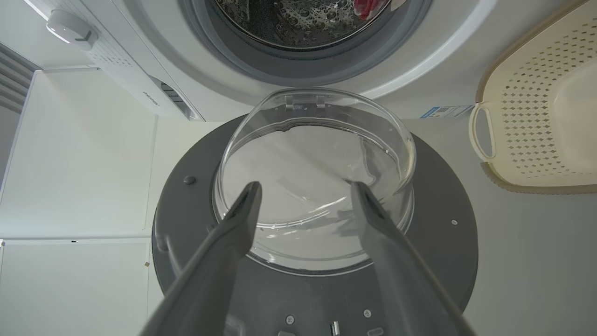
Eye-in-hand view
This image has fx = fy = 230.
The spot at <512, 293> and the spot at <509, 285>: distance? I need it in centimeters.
1.8 cm
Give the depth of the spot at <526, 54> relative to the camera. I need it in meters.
0.304 m
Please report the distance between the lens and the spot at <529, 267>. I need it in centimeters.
44.8 cm
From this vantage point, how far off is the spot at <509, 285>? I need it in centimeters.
48.9 cm
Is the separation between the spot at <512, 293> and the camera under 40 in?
yep
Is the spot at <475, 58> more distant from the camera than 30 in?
nope
